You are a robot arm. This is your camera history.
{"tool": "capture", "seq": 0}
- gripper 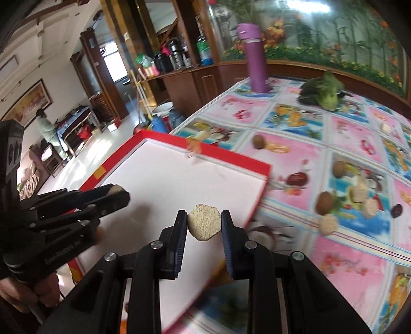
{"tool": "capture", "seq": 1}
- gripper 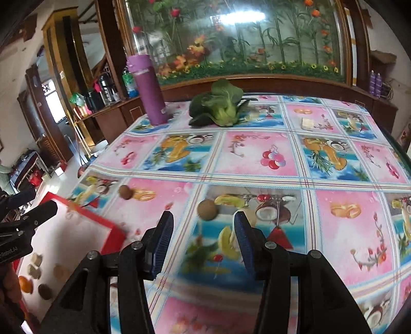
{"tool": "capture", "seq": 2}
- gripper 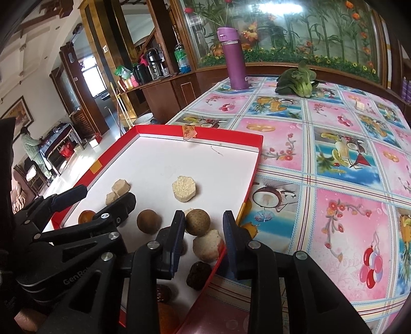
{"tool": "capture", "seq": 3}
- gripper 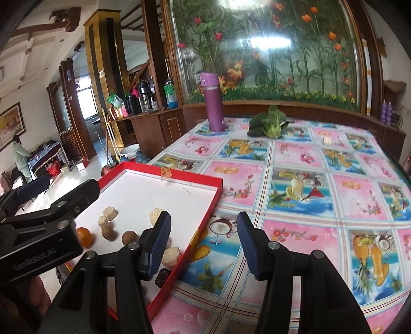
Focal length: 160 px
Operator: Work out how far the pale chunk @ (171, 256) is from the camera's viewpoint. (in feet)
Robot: 0.5 ft.
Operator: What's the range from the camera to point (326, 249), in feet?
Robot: 0.5 ft.
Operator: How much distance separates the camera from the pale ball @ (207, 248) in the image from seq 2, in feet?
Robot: 0.4 ft.
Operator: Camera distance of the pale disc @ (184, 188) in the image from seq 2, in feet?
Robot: 0.6 ft.
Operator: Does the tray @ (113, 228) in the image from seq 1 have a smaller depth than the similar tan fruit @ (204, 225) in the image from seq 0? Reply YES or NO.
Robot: NO.
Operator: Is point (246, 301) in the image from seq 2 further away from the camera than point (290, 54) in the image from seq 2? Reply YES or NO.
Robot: NO.
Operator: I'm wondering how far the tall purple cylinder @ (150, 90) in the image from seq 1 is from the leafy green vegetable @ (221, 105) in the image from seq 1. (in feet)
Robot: 0.7 ft.
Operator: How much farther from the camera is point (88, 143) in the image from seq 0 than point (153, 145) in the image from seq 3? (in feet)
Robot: 4.0 ft.
